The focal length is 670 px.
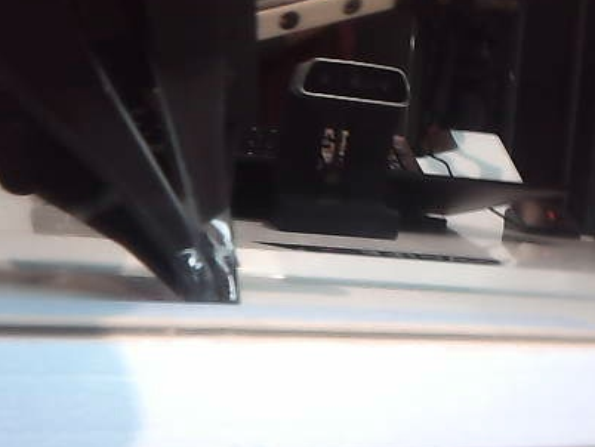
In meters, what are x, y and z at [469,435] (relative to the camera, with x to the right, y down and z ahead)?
(0.030, 0.037, 0.117)

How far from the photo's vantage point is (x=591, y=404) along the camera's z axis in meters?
0.127

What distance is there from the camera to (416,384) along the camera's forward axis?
0.117 metres

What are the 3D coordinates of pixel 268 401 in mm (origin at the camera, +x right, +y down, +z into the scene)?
(-5, 29, 109)

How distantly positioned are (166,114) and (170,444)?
0.174 feet

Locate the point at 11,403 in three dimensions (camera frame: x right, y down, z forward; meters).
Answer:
(-0.041, 0.026, 0.097)

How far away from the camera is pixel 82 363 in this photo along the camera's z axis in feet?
0.334

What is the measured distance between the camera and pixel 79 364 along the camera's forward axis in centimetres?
10.2

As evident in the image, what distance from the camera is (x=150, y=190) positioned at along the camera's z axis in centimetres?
11.6

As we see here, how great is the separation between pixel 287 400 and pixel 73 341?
0.035 metres

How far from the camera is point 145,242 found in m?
0.117

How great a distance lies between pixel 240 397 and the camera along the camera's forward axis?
10.8cm

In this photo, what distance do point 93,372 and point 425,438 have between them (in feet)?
0.183

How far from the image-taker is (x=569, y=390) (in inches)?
4.97

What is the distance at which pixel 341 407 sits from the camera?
0.368 ft

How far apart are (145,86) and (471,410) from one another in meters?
0.079

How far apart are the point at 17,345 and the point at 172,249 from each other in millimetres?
30

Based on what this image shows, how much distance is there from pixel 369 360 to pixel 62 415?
0.163 ft
